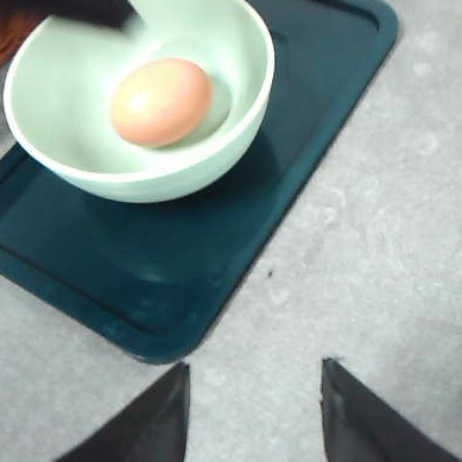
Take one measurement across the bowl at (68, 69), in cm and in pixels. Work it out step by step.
Physical span: about 12.9 cm
Opposite edges: (27, 150), (269, 33)
Span in the image = sqrt((269 - 27)^2 + (150 - 33)^2) = 269 px
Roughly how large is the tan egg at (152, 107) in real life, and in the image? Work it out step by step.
Physical span: about 5.6 cm
Opposite edges: (118, 131), (205, 73)
Span in the image = sqrt((205 - 118)^2 + (131 - 73)^2) = 105 px
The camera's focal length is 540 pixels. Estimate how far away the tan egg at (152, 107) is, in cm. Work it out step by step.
Depth = focal length * physical span / span in the image = 540 * 5.6 / 105 = 28.8 cm
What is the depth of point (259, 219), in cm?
28.8
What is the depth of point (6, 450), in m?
0.25
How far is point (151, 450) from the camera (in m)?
0.09
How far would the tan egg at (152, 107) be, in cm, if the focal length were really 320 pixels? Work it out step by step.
Depth = focal length * physical span / span in the image = 320 * 5.6 / 105 = 17.1 cm
